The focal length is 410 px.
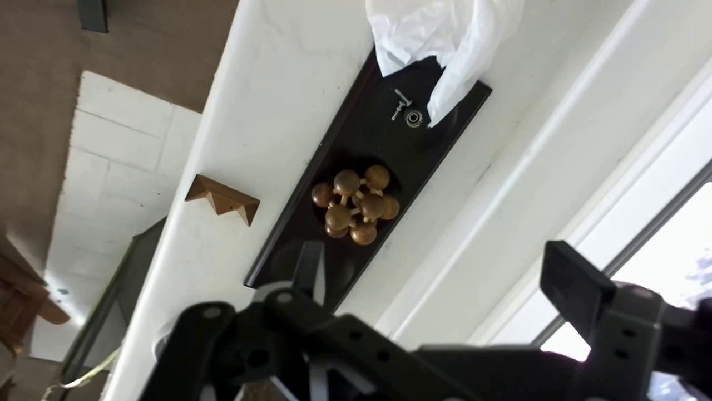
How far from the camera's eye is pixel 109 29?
1.301 m

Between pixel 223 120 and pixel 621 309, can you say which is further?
pixel 223 120

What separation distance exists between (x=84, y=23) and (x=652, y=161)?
150.6cm

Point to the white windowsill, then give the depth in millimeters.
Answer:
(256, 128), 362 millimeters

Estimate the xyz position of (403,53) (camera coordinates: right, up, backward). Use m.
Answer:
(0.036, 0.118, -0.323)

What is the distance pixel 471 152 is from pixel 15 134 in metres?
1.688

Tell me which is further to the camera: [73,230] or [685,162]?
[73,230]

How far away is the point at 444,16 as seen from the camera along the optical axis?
1.009 feet

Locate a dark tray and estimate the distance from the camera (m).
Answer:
[384,147], 0.380 m

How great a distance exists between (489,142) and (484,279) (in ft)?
0.442

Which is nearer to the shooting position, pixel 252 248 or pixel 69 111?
pixel 252 248

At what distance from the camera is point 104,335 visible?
172.7 centimetres

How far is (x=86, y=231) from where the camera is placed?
1691mm

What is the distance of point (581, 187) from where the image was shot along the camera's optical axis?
36.5 cm

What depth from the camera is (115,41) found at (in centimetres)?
132.2

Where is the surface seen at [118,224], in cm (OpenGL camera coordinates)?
(-99.9, -9.1, -170.1)

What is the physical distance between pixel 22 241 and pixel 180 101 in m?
0.914

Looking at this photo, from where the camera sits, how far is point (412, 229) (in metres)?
0.443

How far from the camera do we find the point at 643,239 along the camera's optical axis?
1.324 ft
